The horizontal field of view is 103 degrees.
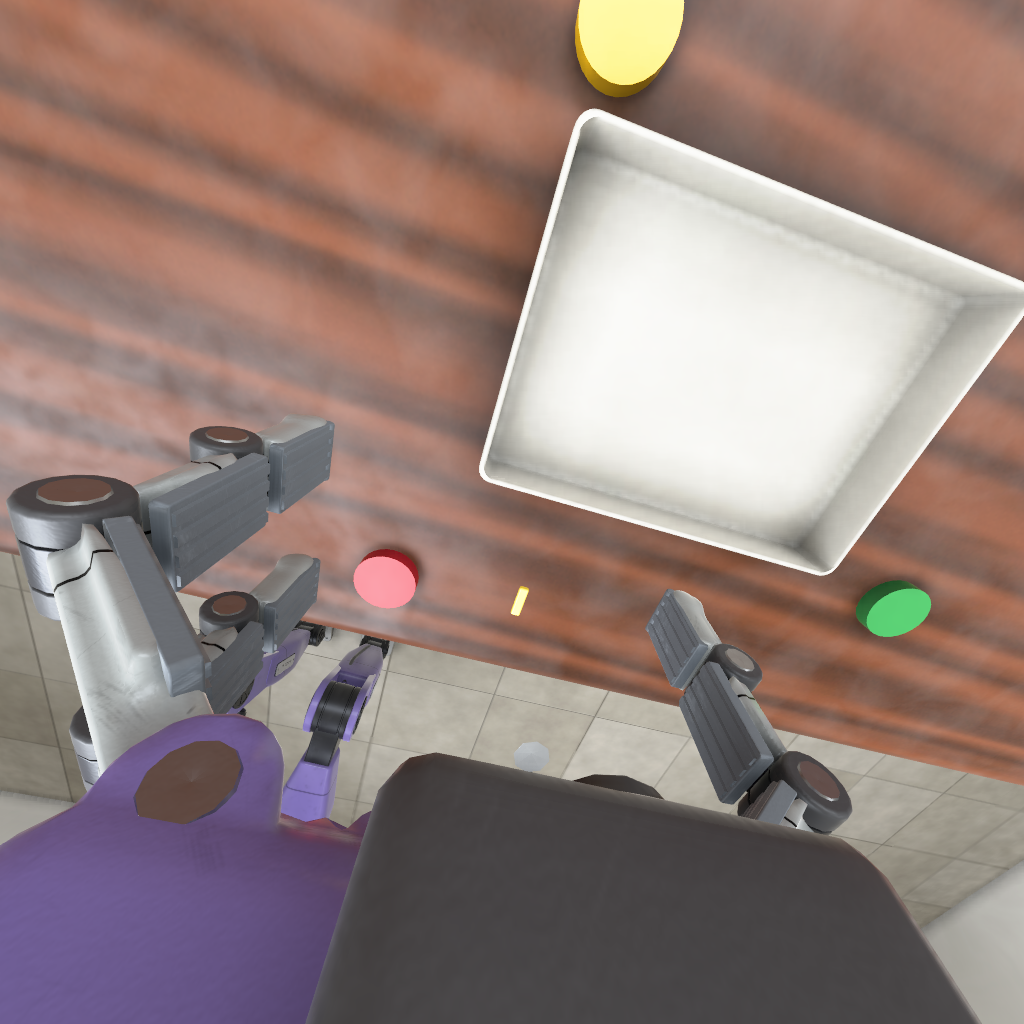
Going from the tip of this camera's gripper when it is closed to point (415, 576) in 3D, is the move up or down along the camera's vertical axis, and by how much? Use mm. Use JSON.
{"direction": "down", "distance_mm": 24}

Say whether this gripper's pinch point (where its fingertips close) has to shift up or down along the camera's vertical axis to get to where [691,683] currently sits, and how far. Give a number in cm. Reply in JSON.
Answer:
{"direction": "down", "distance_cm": 3.6}

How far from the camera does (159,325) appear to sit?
0.721 feet

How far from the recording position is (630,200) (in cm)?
19.4

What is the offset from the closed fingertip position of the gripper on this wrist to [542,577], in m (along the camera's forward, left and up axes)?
(0.133, -0.027, -0.026)

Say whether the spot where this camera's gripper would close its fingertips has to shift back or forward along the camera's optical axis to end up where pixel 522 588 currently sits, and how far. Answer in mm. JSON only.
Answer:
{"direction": "forward", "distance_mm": 61}

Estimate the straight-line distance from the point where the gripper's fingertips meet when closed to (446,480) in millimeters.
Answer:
116

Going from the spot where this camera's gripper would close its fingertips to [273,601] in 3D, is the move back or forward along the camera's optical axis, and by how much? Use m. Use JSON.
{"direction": "back", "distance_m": 0.024}

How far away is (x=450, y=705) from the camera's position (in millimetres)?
1378

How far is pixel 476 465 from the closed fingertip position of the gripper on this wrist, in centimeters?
11.2

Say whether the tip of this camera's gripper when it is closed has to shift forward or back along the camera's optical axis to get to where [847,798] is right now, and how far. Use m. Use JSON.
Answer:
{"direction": "back", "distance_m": 0.062}

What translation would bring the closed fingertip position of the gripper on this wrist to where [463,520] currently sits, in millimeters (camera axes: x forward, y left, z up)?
(115, 26, 14)

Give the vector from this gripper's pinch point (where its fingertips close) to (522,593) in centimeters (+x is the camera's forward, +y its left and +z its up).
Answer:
(6.1, -1.1, -2.3)

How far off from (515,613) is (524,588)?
0.016 meters

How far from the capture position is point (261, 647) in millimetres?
123

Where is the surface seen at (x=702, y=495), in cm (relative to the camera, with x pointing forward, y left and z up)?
(25.6, -12.0, 1.0)

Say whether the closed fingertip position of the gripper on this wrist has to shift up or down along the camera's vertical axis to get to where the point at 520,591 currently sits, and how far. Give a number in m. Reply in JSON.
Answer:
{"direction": "down", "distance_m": 0.022}

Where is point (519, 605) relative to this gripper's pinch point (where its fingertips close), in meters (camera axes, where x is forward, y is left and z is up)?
(0.065, -0.010, -0.030)
